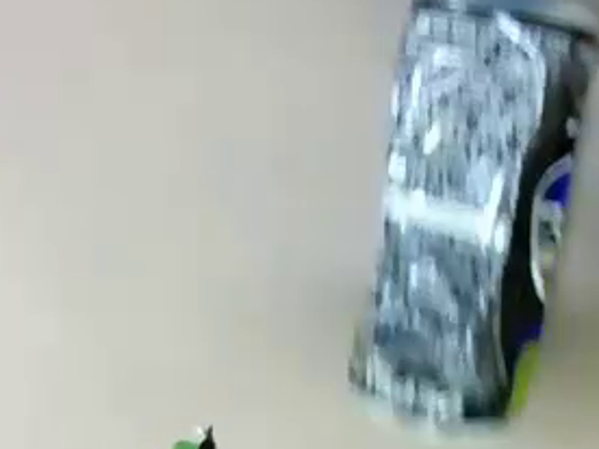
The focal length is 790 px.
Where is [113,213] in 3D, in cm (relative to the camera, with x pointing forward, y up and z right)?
(28.4, 0.4, -6.8)

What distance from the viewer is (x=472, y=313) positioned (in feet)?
0.636

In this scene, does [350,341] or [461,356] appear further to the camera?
[350,341]

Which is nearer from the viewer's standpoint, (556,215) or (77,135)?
(556,215)

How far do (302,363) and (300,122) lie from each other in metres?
0.080

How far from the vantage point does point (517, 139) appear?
0.184m

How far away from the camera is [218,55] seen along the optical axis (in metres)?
0.261

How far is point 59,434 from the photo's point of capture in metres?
0.311

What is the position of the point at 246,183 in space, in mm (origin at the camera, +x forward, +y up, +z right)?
(262, 14, -18)

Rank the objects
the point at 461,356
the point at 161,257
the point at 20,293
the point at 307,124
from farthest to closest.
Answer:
the point at 20,293, the point at 161,257, the point at 307,124, the point at 461,356

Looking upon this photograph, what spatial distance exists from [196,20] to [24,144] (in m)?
0.088

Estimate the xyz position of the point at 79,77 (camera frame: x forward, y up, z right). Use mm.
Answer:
(283, 54, -82)

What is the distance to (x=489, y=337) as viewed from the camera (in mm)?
194

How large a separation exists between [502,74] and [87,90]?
0.528 feet

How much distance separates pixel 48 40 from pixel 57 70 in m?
0.013

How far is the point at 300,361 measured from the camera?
26.3cm

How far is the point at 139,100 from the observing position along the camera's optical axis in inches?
10.79

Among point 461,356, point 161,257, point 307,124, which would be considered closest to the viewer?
point 461,356

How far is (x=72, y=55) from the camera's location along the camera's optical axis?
0.929 feet

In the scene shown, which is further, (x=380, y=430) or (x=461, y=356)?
(x=380, y=430)

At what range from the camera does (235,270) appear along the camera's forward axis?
0.268 metres

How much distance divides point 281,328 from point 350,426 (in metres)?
0.040

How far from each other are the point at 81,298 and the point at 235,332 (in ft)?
0.218
